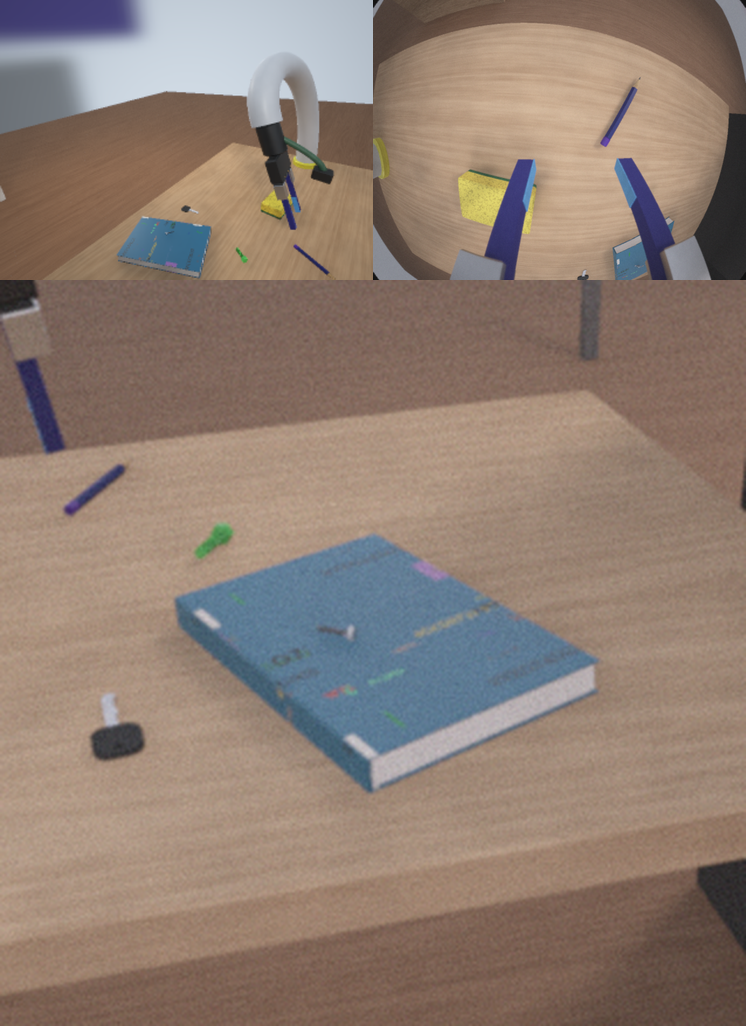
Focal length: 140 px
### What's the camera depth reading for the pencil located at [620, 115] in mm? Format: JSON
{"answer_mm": 152}

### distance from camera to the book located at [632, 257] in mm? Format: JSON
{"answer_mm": 186}

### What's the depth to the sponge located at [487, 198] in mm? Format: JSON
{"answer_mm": 130}

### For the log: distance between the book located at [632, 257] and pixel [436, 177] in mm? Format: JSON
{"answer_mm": 374}

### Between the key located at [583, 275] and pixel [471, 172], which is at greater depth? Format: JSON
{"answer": "key located at [583, 275]"}

